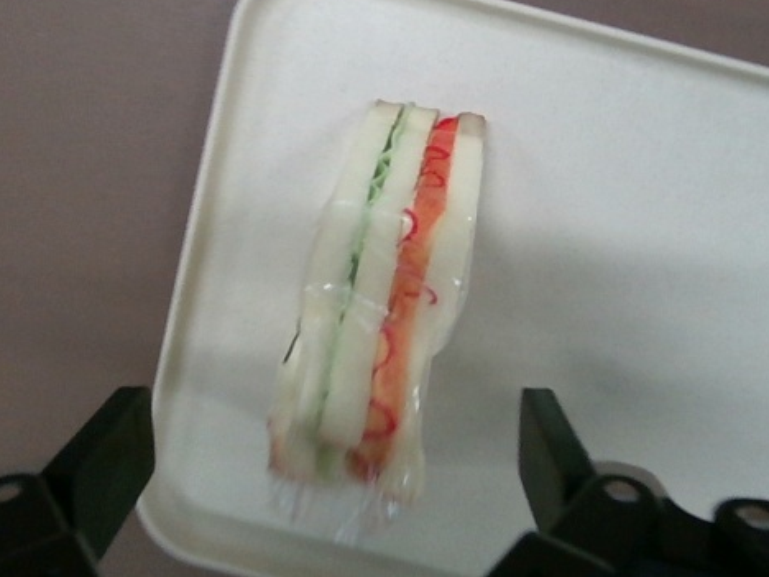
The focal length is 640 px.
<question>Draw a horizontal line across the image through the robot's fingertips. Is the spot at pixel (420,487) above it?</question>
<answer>No.</answer>
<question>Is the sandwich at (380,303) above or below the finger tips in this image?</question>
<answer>The sandwich at (380,303) appears above the finger tips in the image.</answer>
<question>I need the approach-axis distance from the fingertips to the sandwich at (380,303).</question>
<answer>That'd be 1.3 in.</answer>
